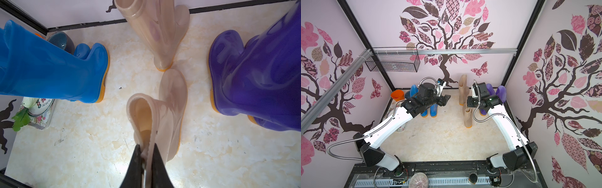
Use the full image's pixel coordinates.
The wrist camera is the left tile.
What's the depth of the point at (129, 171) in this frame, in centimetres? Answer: 6.5 centimetres.
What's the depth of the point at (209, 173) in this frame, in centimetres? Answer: 29.8 centimetres.
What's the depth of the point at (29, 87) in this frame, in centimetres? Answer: 20.7 centimetres.
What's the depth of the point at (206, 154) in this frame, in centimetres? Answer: 31.0 centimetres.
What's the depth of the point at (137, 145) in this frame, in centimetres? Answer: 9.0 centimetres.
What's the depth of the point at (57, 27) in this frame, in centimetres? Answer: 62.3 centimetres.
